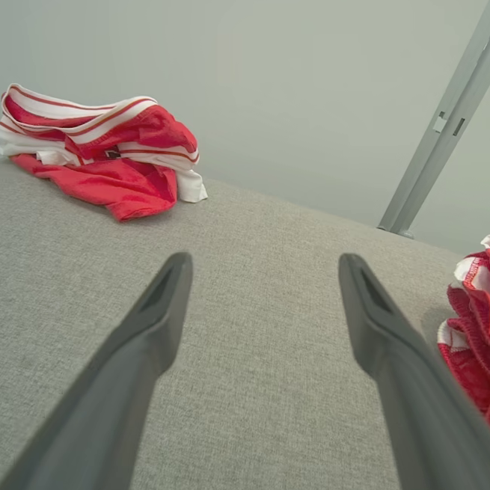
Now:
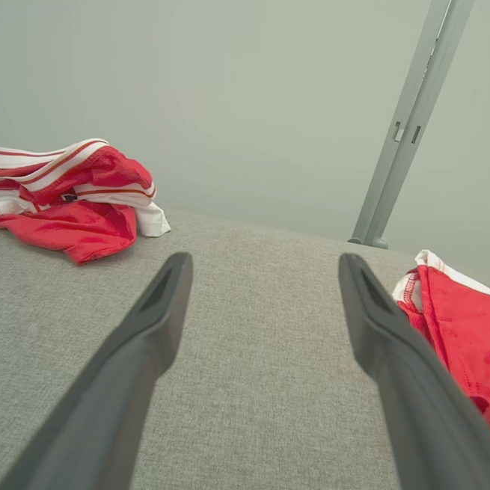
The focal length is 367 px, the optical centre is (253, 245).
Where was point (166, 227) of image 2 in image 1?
[204, 194]
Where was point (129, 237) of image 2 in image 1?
[169, 199]
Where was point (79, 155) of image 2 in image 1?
[128, 111]
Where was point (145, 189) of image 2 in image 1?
[189, 153]
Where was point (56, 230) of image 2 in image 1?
[99, 185]
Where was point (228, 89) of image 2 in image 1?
[272, 61]
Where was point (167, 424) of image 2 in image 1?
[205, 384]
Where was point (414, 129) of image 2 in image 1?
[458, 121]
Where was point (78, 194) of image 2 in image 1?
[122, 151]
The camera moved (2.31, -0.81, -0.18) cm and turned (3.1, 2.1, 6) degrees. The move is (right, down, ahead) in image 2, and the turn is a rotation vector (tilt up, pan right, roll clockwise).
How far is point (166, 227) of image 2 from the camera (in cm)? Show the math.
Same point in image 1: (204, 194)
Lens distortion: small
Corrected for the turn = (204, 194) rotated by (-3.1, -2.1, -6) degrees = (187, 220)
Shift in x = 187 - 166 = 21 px
Pixels from centre = 187 - 253 = -66 px
Depth = (focal length * move right - pixels from centre * move ahead) / shift = (367 * 2.31 - (-66) * (-0.18)) / 21 = (847.77 - 11.88) / 21 = 835.89 / 21 = 39.8 cm
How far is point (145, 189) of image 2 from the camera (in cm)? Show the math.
Same point in image 1: (189, 153)
Lens distortion: small
Corrected for the turn = (189, 153) rotated by (-3.1, -2.1, -6) degrees = (168, 181)
Shift in x = 168 - 145 = 23 px
Pixels from centre = 168 - 253 = -85 px
Depth = (focal length * move right - pixels from centre * move ahead) / shift = (367 * 2.31 - (-85) * (-0.18)) / 23 = (847.77 - 15.3) / 23 = 832.47 / 23 = 36.2 cm
